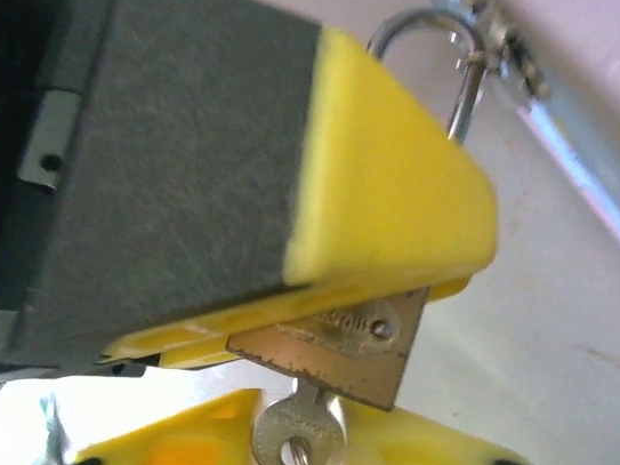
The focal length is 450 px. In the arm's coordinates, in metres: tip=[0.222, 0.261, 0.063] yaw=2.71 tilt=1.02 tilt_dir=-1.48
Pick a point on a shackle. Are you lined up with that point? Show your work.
Shackle: pixel (432, 46)
Spot straight below the gripper: (298, 411)
Offset right in the image ≈ 0.021 m
Offset up in the image ≈ 0.126 m
Image right, in the arm's axes = (cos(yaw), sin(yaw)) = (cos(2.71), sin(2.71)) = (-0.908, 0.418)
Image up, in the arm's axes = (-sin(yaw), cos(yaw)) = (-0.418, -0.908)
Move = offset right · image right + offset up · image up = 0.021 · (-0.908, 0.418) + 0.126 · (-0.418, -0.908) = (-0.072, -0.106) m
New position = tip + move = (0.222, 0.261) + (-0.072, -0.106) = (0.150, 0.155) m
Distance to move = √((-0.072)² + (-0.106)²) = 0.128 m
Lined up (within 0.02 m)? 0.128 ≥ 0.02, so no
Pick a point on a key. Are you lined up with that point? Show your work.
Key: pixel (298, 432)
Spot straight below the gripper: (298, 411)
Offset right in the image ≈ 0.012 m
Offset up in the image ≈ -0.004 m
Image right, in the arm's axes = (cos(yaw), sin(yaw)) = (cos(2.71), sin(2.71)) = (-0.908, 0.418)
Image up, in the arm's axes = (-sin(yaw), cos(yaw)) = (-0.418, -0.908)
Move = offset right · image right + offset up · image up = 0.012 · (-0.908, 0.418) + (-0.004) · (-0.418, -0.908) = (-0.009, 0.009) m
New position = tip + move = (0.222, 0.261) + (-0.009, 0.009) = (0.213, 0.270) m
Distance to move = √((-0.009)² + 0.009²) = 0.013 m
Lined up (within 0.02 m)? 0.013 < 0.02, so yes
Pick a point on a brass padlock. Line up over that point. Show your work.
Brass padlock: pixel (340, 344)
Spot straight below the gripper: (298, 411)
Offset right in the image ≈ 0.023 m
Offset up in the image ≈ 0.010 m
Image right, in the arm's axes = (cos(yaw), sin(yaw)) = (cos(2.71), sin(2.71)) = (-0.908, 0.418)
Image up, in the arm's axes = (-sin(yaw), cos(yaw)) = (-0.418, -0.908)
Move = offset right · image right + offset up · image up = 0.023 · (-0.908, 0.418) + 0.010 · (-0.418, -0.908) = (-0.025, 0.001) m
New position = tip + move = (0.222, 0.261) + (-0.025, 0.001) = (0.197, 0.262) m
Distance to move = √((-0.025)² + 0.001²) = 0.025 m
Lined up before the move (within 0.02 m)? 0.025 ≥ 0.02, so no
